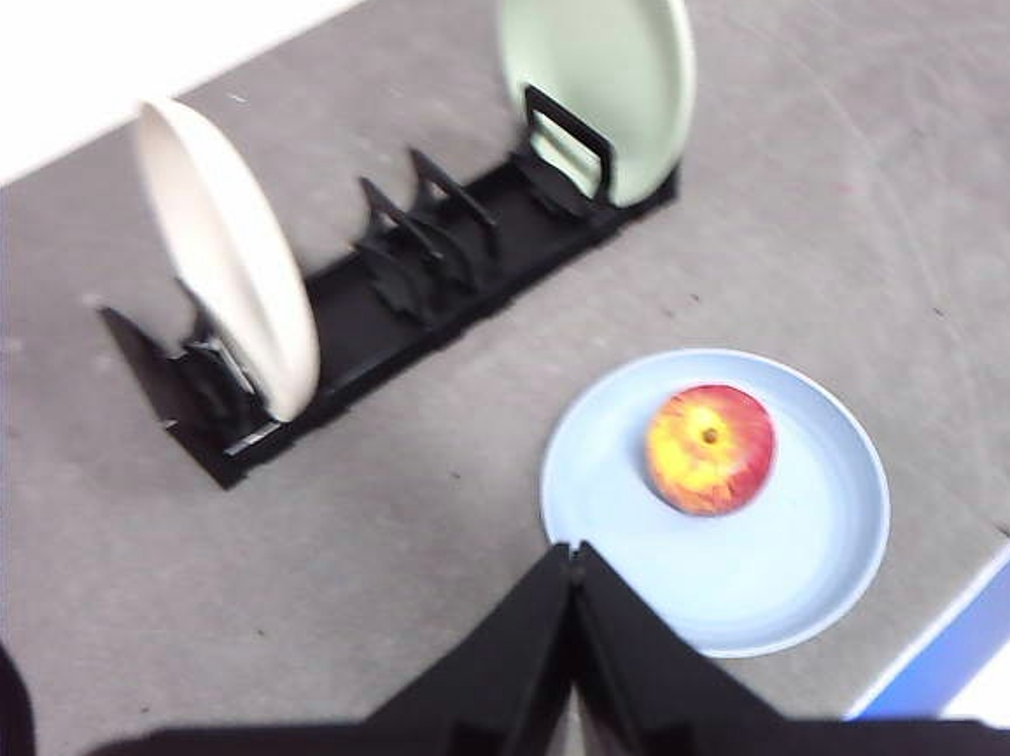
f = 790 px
Operator: What would you say the width of the apple at pixel (711, 440) is?
Robot: ~73 millimeters
Operator: I want to know how far the blue plate at pixel (746, 581) is from the camera.
Robot: ~455 millimeters
Operator: Please compute the straight-line distance between the blue plate at pixel (746, 581) and the apple at pixel (711, 440).
Robot: ~84 millimeters
